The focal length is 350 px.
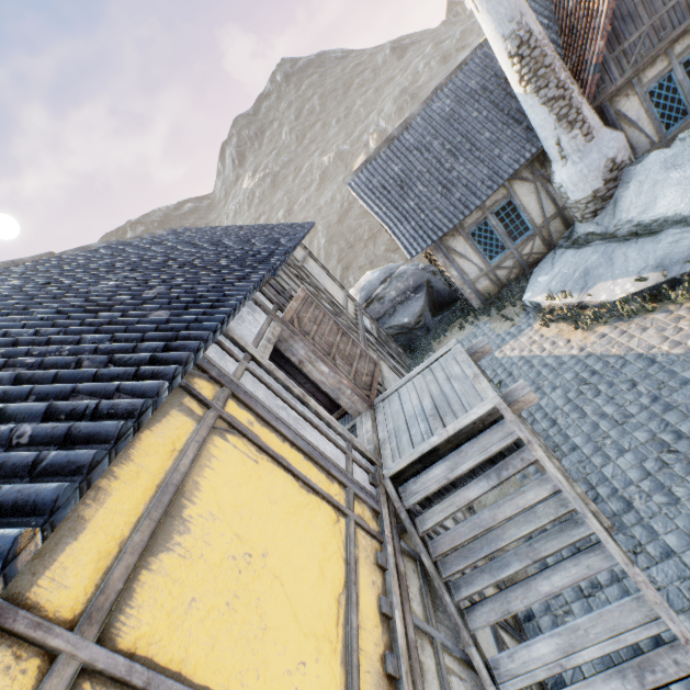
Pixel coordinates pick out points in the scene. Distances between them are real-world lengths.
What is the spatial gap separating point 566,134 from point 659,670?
10.3 meters

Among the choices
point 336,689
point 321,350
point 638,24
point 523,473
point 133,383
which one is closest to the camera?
point 133,383

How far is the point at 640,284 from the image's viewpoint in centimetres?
756

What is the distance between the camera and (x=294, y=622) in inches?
93.3

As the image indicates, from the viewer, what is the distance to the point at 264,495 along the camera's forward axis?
2.92 meters

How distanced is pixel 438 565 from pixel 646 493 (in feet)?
11.6

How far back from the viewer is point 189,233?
10.5 m

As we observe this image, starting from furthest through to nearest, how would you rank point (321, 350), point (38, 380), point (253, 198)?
point (253, 198) → point (321, 350) → point (38, 380)

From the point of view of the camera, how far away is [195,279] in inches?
170

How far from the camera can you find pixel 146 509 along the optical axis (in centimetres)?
210

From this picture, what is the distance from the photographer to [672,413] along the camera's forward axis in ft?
18.4

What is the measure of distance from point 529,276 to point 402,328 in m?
4.57

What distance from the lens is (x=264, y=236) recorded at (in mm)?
8698

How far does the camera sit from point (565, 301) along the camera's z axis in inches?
349

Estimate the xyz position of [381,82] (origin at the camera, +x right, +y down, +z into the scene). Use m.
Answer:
(7.58, -55.05, 73.97)

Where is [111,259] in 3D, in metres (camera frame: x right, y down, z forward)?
(-4.04, -1.48, 6.05)

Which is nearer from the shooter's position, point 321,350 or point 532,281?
point 321,350

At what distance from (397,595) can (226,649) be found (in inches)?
75.8

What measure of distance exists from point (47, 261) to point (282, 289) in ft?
13.2

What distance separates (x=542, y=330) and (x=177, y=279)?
8.64 m

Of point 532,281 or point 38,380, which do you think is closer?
point 38,380

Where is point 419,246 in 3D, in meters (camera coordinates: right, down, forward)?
(2.26, -2.99, 10.66)

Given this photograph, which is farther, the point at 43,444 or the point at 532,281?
the point at 532,281
